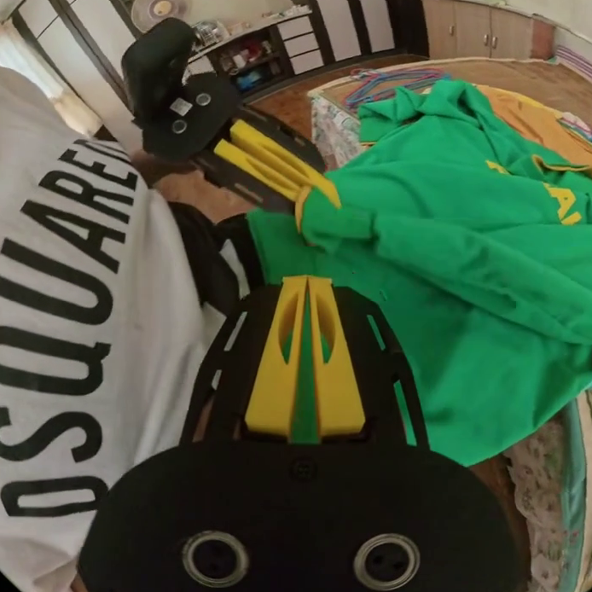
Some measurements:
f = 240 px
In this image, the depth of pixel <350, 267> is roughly 29 cm.
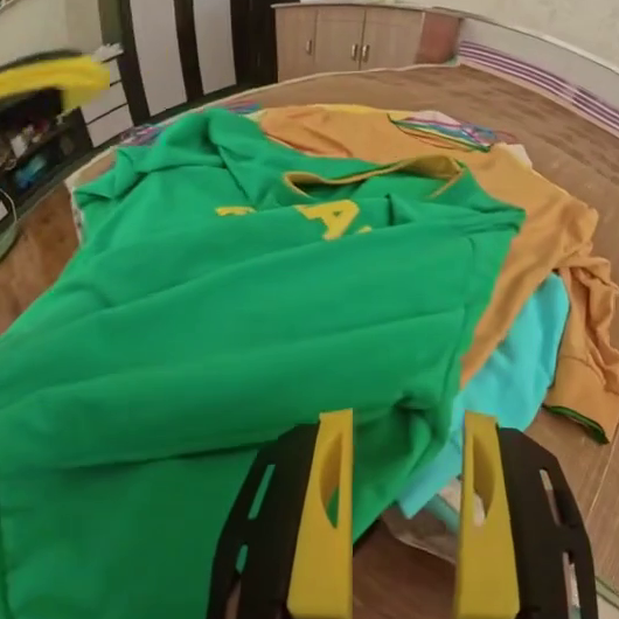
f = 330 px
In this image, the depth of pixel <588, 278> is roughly 36 cm.
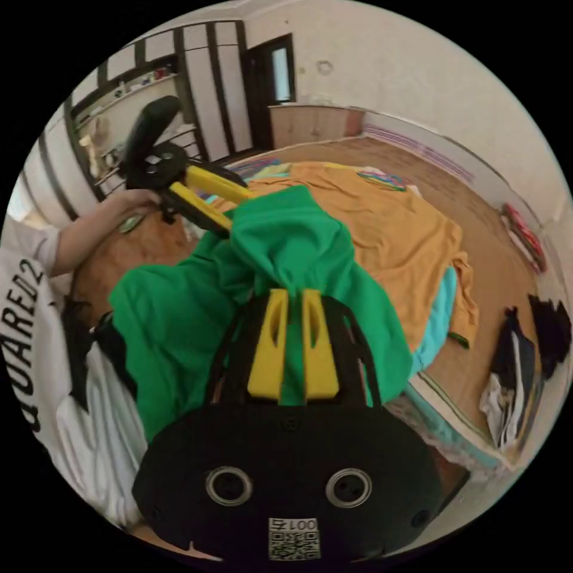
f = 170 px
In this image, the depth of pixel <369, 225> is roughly 38 cm.
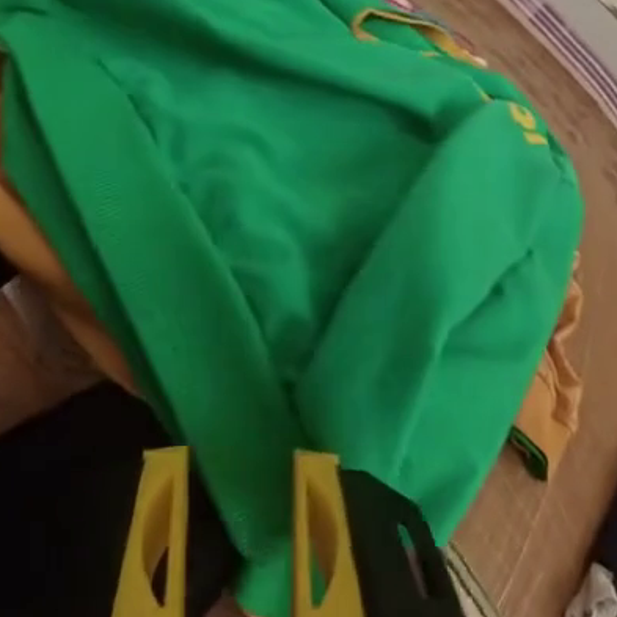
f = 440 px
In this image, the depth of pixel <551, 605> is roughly 36 cm.
